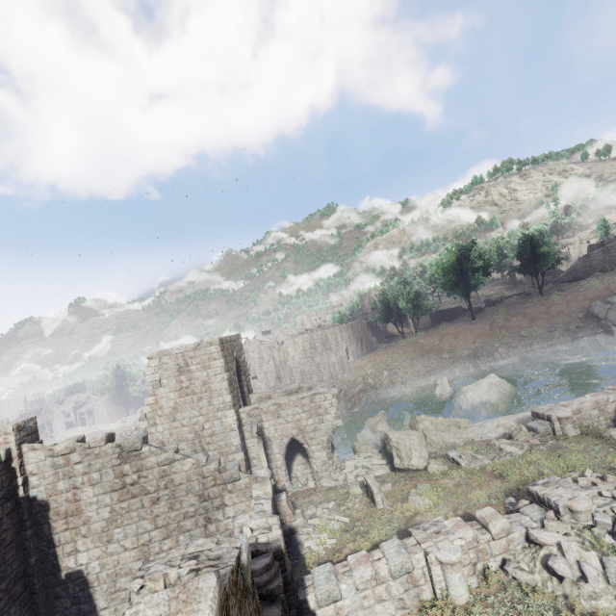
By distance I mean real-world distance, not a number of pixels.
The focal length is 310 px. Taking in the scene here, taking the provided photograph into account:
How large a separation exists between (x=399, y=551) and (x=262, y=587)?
4232mm

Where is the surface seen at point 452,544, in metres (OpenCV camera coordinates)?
(4.35, 7.09, 9.24)

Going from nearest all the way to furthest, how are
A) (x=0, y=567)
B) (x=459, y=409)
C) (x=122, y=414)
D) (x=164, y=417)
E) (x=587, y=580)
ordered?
(x=587, y=580)
(x=0, y=567)
(x=164, y=417)
(x=459, y=409)
(x=122, y=414)

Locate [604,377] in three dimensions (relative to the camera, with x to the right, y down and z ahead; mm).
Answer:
(27852, 6546, 28891)

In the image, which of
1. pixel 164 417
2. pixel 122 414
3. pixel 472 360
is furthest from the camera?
pixel 122 414

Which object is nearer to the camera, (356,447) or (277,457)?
(277,457)

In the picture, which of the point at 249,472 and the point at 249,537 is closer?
the point at 249,537

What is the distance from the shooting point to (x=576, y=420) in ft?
53.0

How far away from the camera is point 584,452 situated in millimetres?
13391

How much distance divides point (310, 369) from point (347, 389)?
250 inches

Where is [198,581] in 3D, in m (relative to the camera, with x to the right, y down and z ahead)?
(-1.11, 2.79, 3.13)

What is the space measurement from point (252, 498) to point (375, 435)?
17.8 meters

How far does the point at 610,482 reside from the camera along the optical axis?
36.5ft

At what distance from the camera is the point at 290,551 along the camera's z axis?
507 inches

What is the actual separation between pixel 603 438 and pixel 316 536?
1360 cm

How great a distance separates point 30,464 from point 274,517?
33.6ft

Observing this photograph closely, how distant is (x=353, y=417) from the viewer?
3603cm

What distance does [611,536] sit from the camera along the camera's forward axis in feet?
29.7

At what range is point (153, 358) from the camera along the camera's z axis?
1784cm

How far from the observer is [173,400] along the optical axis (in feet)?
58.2

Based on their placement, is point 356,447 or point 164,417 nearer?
point 164,417

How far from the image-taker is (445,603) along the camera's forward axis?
352 inches

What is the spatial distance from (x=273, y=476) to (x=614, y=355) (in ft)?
122
